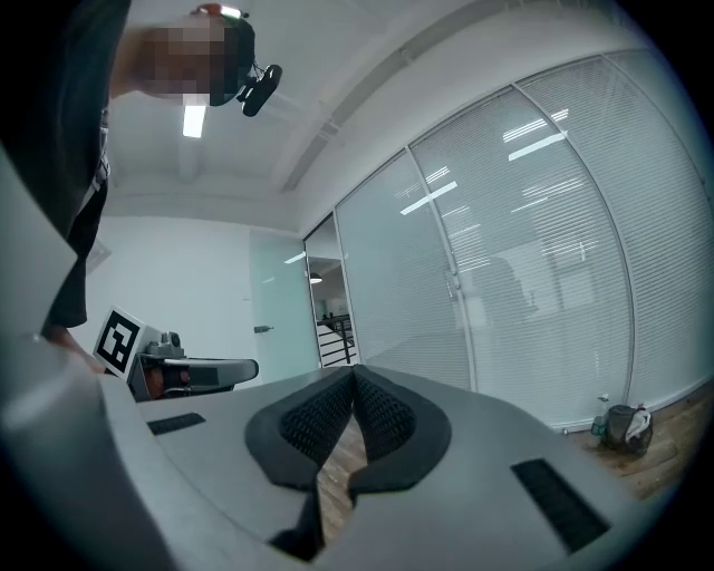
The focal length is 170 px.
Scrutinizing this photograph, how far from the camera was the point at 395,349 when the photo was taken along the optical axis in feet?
4.811

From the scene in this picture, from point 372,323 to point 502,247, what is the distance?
128.9 cm

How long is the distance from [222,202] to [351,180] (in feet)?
6.684

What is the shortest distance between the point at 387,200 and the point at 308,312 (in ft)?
6.329

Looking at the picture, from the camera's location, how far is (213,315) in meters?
1.636

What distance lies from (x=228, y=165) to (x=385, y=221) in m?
2.789

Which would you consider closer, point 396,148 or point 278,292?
point 396,148

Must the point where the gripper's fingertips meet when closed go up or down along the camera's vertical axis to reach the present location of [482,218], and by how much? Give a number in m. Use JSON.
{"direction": "up", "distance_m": 0.486}

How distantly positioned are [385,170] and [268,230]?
1896 mm

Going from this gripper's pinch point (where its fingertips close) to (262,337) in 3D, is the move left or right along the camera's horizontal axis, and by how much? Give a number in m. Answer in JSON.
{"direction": "left", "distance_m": 1.185}

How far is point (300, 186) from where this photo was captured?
284.5 cm

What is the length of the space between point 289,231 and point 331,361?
2.390m

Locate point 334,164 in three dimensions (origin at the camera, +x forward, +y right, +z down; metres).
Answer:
(2.117, -0.300, -1.686)

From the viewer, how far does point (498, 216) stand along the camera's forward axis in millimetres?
861

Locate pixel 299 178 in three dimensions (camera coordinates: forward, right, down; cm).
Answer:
(280.2, -104.4, -194.7)

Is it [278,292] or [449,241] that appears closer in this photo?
[449,241]

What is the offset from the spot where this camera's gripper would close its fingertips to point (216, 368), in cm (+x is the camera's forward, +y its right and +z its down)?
(2.7, -13.4, 3.5)

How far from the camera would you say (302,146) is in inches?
82.30

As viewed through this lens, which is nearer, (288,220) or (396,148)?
(396,148)

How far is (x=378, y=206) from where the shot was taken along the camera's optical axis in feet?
5.195

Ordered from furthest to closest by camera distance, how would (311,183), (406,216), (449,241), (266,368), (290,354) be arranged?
(311,183) → (290,354) → (266,368) → (406,216) → (449,241)

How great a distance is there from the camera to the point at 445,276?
114.5cm

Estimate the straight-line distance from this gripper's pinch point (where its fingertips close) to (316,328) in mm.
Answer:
2615

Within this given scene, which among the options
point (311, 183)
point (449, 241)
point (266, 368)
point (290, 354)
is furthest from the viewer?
point (311, 183)

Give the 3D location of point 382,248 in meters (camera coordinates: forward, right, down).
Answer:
(1.564, 0.254, -0.325)

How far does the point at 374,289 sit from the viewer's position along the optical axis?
1645mm

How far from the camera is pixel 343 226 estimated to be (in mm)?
1983
